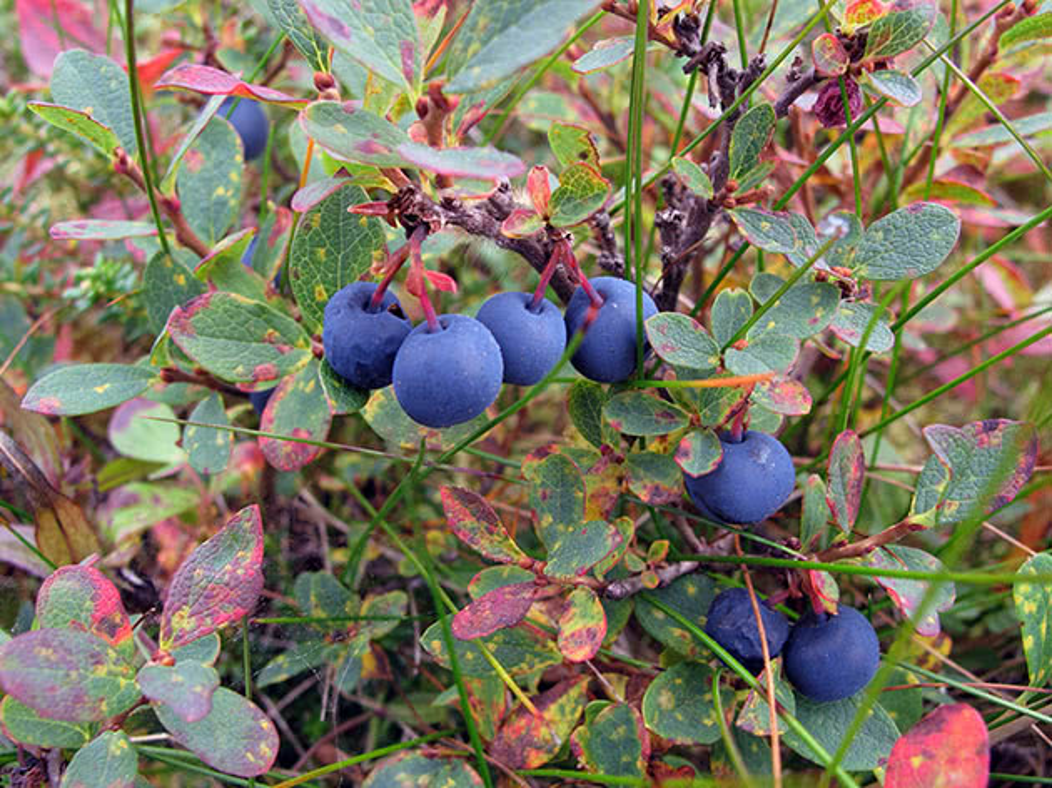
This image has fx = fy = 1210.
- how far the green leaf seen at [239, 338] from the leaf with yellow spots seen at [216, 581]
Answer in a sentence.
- The estimated distance from the leaf with yellow spots seen at [216, 581] to the green leaf seen at [239, 338] is 22 millimeters.
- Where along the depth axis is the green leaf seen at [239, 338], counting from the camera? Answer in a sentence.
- The camera depth at the green leaf seen at [239, 338] is 110 millimeters.
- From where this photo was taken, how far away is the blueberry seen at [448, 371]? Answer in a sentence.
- The distance between the lens and the blueberry seen at [448, 371] is 94 millimeters.
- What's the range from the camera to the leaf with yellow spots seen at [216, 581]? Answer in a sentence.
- The camera sees the leaf with yellow spots seen at [216, 581] at a depth of 104 millimeters.
